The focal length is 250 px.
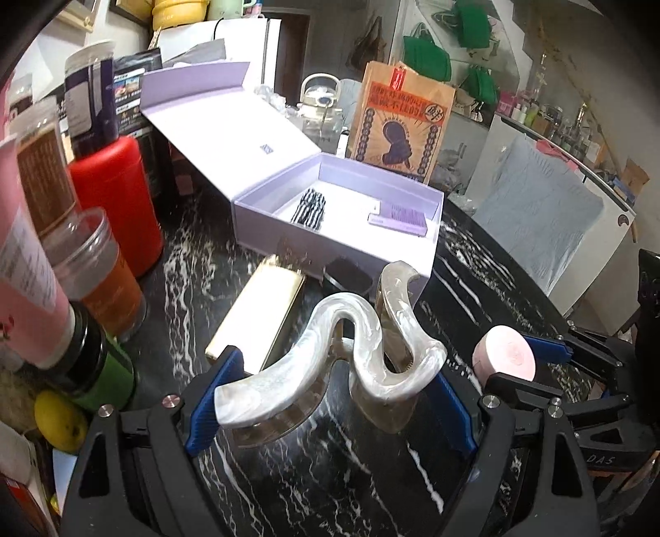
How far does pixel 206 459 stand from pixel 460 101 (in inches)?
110.39

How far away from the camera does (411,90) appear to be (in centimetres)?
30.7

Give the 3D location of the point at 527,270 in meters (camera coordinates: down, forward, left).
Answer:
(-0.031, 0.688, -0.697)

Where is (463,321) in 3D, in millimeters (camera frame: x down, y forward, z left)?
(49, 259, -154)

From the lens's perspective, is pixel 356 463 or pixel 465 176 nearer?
pixel 356 463

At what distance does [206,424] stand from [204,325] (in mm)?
168

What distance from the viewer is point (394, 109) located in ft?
1.101

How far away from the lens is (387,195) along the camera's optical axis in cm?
40.4

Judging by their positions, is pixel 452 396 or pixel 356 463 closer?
pixel 452 396

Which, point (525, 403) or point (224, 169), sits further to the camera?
point (224, 169)

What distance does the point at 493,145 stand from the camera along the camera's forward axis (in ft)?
4.262

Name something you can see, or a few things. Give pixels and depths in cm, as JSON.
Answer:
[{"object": "worktop", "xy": [474, 264], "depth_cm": 33.7}]

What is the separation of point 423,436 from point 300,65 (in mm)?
4184

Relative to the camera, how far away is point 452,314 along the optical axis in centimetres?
26.5

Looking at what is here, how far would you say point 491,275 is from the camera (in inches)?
12.85

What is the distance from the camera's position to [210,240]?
300 mm

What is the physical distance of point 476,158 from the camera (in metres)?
1.765

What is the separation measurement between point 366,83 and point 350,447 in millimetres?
458
